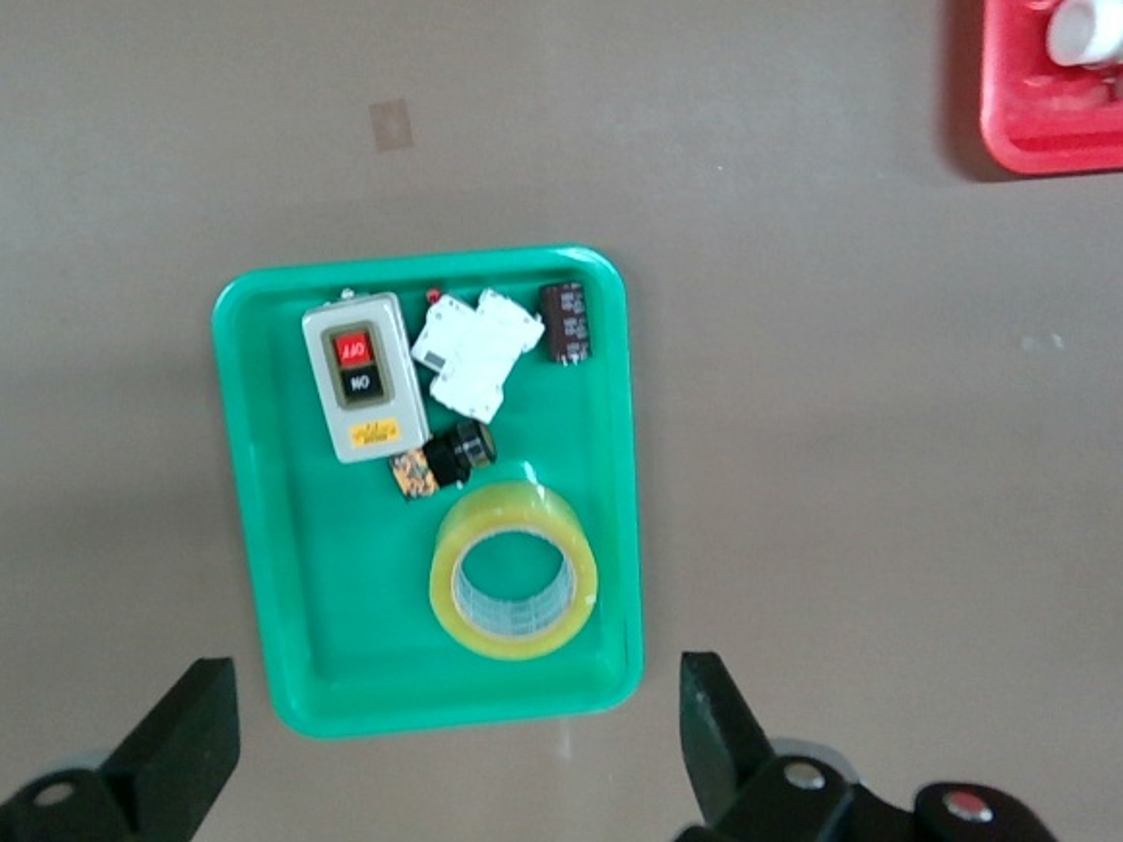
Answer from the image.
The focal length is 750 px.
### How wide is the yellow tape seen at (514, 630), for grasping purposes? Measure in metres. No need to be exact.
Somewhere near 0.11m.

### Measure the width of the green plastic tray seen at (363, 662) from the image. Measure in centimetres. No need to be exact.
Just about 26cm.

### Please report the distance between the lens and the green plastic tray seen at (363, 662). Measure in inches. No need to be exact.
The green plastic tray seen at (363, 662) sits about 22in away.

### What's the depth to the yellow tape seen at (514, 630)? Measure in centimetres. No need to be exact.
51cm.

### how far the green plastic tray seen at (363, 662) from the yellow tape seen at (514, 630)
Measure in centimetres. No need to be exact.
12cm or so.

